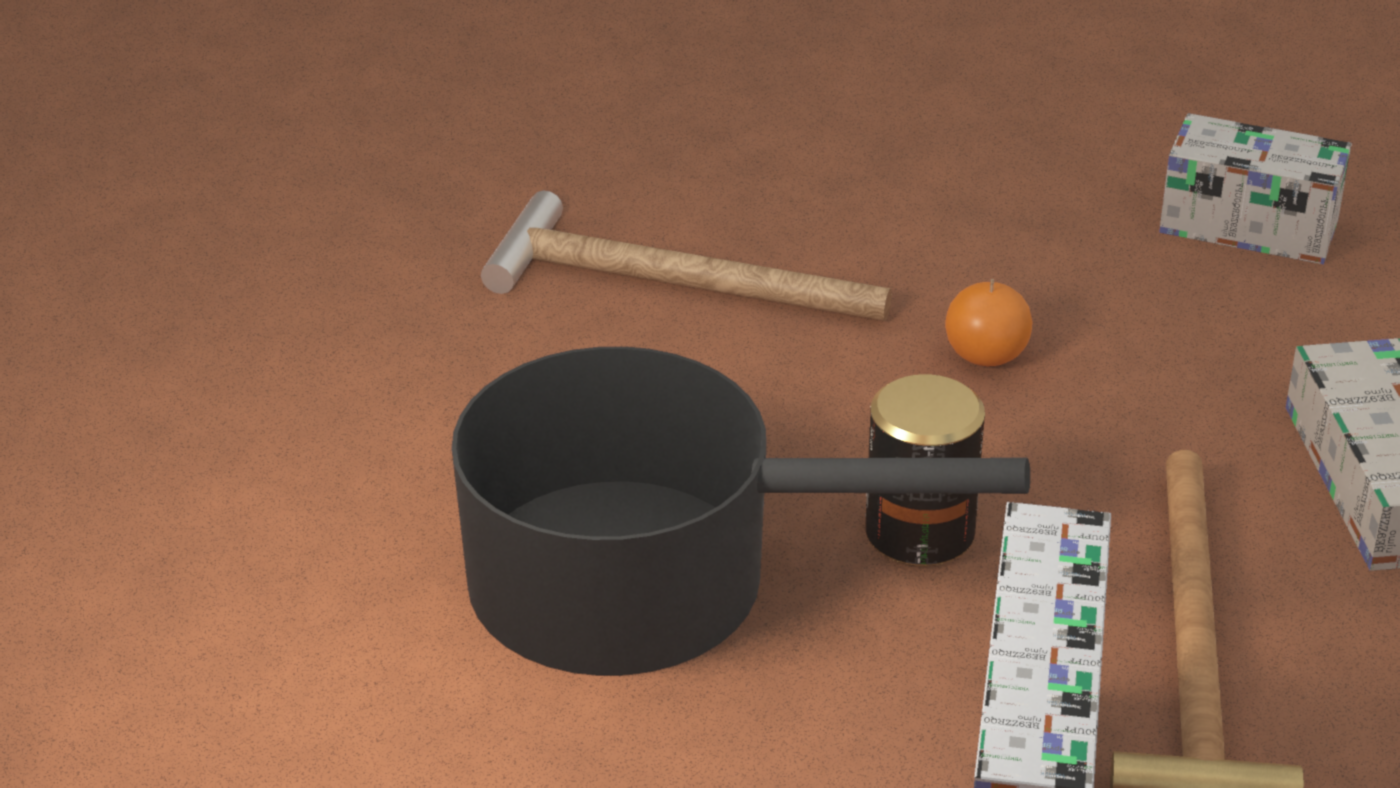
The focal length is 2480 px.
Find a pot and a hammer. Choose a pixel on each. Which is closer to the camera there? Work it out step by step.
Pot: at (633, 477), depth ≈ 171.5 cm
Hammer: at (1195, 661), depth ≈ 153.9 cm
Depths: 153.9 < 171.5
Answer: hammer
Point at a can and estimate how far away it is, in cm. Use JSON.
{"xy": [924, 433], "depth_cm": 158.7}
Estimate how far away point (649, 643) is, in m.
1.554
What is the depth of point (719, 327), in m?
1.872
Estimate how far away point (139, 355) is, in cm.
184.6
